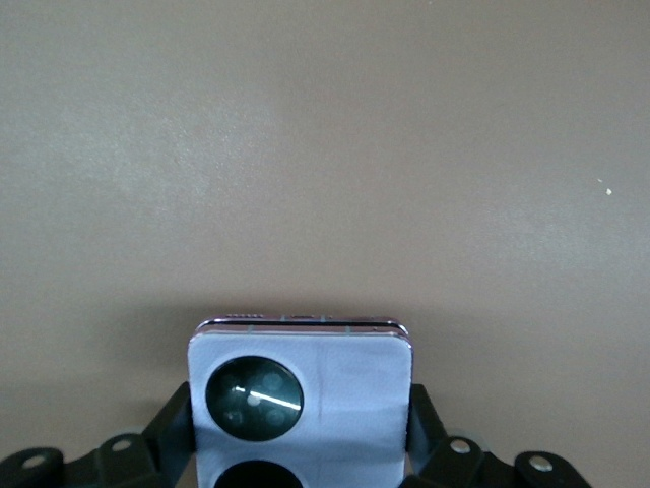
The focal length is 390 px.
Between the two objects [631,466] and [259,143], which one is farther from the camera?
[631,466]

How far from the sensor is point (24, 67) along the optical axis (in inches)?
6.19

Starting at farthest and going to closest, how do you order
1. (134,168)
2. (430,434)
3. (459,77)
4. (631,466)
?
(631,466), (459,77), (134,168), (430,434)

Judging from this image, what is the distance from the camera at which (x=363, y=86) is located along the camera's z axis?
0.185 m

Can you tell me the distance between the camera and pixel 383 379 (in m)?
0.134

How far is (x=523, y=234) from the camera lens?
0.669ft

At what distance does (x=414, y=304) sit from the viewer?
7.59 inches

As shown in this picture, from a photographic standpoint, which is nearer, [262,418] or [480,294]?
[262,418]

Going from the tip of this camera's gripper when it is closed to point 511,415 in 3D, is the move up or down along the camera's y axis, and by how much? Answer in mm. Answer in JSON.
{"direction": "down", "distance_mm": 25}

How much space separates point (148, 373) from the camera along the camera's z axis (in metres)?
0.170

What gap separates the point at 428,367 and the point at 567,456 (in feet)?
0.318

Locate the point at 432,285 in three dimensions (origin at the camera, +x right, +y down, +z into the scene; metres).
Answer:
(0.051, 0.018, 0.195)

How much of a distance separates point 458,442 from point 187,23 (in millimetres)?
190

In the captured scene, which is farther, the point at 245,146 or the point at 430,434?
the point at 245,146

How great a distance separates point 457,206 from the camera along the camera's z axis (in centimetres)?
19.7

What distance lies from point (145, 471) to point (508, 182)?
195 millimetres

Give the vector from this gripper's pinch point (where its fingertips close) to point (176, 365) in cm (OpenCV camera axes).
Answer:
(-5.6, -1.1, 0.8)

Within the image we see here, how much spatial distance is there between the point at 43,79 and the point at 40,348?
0.362 feet

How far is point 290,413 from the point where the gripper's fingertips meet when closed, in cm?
3.0

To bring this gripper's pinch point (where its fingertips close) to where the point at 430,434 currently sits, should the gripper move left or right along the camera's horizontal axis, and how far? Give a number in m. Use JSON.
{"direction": "right", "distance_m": 0.041}

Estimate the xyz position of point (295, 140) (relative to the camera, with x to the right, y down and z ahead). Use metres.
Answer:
(-0.015, -0.049, 0.180)

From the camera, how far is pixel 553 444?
20.9 cm

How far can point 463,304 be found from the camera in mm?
198

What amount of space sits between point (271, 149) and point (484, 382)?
0.514 ft

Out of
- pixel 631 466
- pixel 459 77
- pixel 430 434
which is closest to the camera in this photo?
pixel 430 434

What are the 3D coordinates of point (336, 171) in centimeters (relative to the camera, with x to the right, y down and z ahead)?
(0.4, -3.6, 18.4)

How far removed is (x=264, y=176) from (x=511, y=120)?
12.9cm
